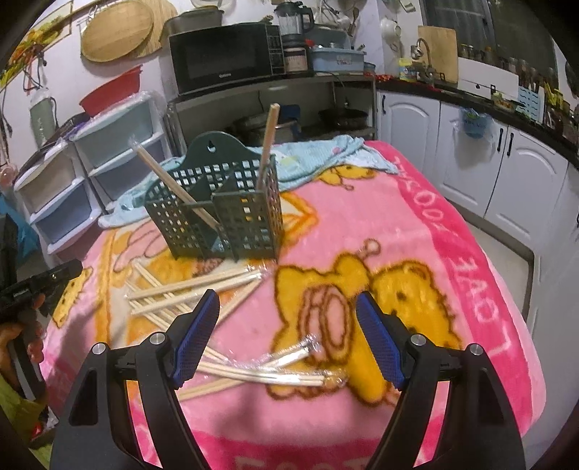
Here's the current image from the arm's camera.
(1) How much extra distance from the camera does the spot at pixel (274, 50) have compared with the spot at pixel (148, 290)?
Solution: 41.4 cm.
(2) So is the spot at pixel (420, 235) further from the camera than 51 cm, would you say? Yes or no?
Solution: No.
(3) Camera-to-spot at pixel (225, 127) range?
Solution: 107.8 cm.
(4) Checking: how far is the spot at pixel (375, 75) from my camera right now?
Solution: 108.3 cm.
